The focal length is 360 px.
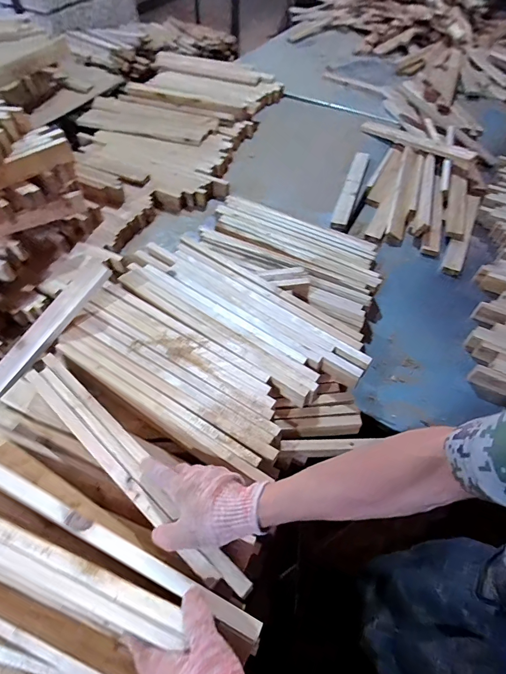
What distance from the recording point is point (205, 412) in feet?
2.035

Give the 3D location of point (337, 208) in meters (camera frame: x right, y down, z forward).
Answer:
(0.271, -0.410, 1.158)

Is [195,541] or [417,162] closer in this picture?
[195,541]

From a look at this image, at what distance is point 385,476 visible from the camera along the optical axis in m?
0.381

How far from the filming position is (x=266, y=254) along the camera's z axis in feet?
3.243

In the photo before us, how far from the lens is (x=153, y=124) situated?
4.559 feet

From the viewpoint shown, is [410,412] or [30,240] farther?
[30,240]

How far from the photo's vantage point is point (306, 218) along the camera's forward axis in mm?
1237

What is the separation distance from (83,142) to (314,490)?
1.506m

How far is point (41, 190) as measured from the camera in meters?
0.823

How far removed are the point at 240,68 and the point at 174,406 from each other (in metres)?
1.625

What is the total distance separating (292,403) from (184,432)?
0.669ft

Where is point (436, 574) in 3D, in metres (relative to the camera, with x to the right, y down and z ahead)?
(0.274, 0.354, 0.541)

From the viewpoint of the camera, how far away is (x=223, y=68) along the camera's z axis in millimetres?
1670

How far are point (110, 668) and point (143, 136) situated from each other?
4.977 ft

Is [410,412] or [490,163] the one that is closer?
[410,412]

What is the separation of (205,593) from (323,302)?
0.647 m

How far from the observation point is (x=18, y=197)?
2.777ft

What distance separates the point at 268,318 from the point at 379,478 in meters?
0.412

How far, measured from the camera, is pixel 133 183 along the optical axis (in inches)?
44.74

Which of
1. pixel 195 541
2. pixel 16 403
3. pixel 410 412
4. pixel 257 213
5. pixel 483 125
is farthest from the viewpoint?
pixel 483 125

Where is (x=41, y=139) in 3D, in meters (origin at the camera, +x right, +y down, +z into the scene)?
(-0.484, -0.452, 0.829)

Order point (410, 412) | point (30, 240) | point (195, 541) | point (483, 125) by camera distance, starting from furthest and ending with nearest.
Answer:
point (483, 125) → point (30, 240) → point (410, 412) → point (195, 541)
